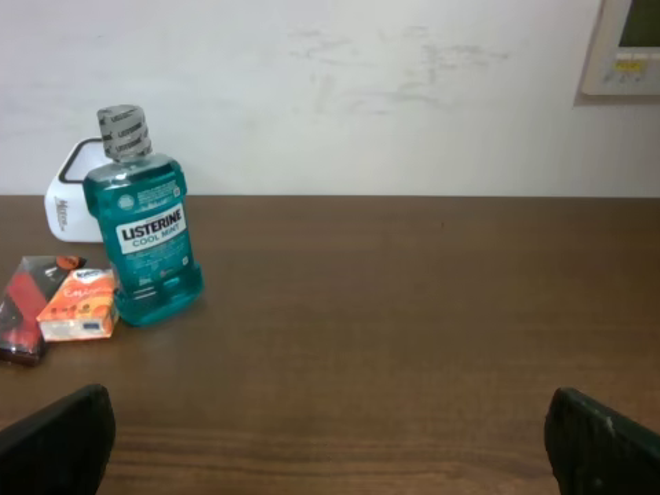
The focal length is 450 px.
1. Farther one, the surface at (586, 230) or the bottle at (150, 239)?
the surface at (586, 230)
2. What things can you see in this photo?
I can see a bottle of teal mouthwash, a small orange and white packet, a dark package with red on it, a white object with a dark outline, a brown wooden surface, part of a pale device on the wall, and two black gripper fingers.
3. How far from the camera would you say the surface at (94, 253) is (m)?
0.492 metres
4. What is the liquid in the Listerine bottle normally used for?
It is normally used for rinsing the mouth and freshening breath.
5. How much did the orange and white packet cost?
I can't tell what the packet cost from this photo.
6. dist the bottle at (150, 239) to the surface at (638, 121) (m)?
0.660 metres
